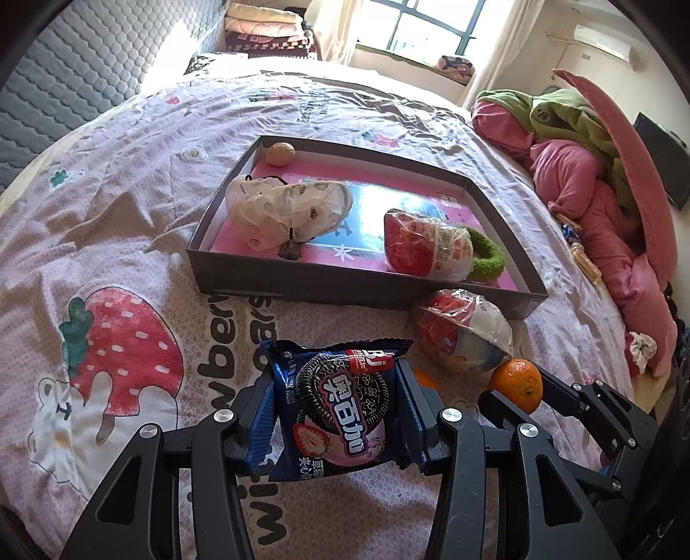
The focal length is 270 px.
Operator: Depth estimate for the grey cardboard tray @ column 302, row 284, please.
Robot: 16.9 centimeters.
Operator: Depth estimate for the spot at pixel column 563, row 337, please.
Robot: 22.1 centimeters.
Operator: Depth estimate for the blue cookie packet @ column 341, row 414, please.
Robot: 9.8 centimeters.
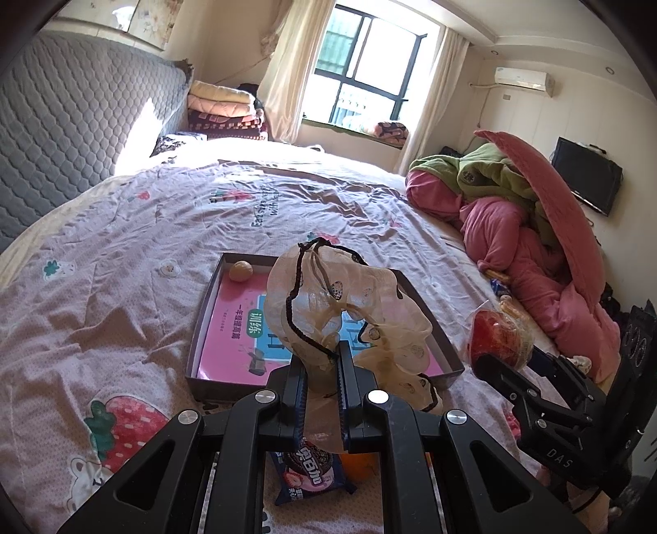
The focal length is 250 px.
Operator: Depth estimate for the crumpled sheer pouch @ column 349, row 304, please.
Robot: 11.4 centimeters.
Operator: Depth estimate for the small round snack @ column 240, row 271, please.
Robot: 35.0 centimeters.
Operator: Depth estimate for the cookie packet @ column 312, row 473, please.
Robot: 15.9 centimeters.
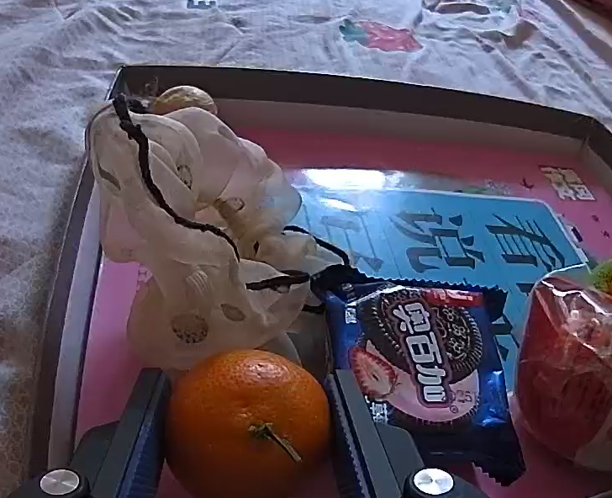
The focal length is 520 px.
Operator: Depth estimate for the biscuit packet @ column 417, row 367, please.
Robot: 14.4 centimeters.
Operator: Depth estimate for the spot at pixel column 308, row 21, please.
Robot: 38.2 centimeters.
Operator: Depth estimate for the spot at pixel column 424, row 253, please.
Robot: 21.8 centimeters.
